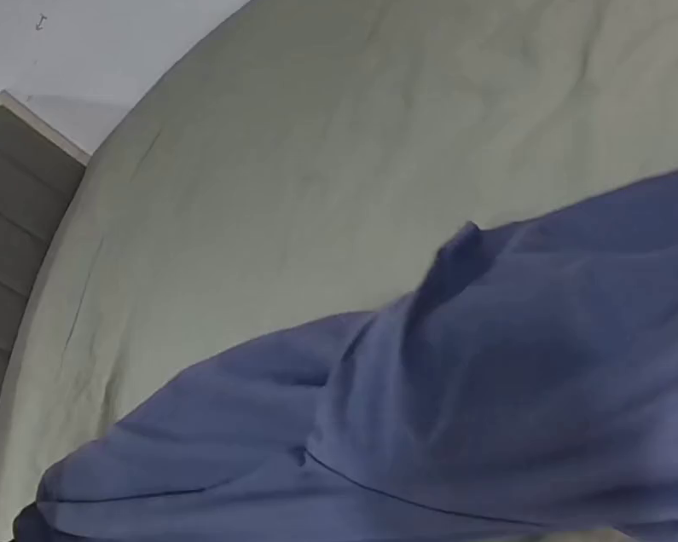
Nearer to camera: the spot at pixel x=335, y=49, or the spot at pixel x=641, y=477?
The spot at pixel x=641, y=477

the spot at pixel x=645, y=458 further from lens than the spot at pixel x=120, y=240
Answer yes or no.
No

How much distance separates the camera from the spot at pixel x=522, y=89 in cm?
29.9 cm

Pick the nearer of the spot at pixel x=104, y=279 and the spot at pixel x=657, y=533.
The spot at pixel x=657, y=533

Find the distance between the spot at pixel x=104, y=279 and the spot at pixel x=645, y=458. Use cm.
66.9 cm

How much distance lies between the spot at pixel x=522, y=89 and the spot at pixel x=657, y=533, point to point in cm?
27.9 cm

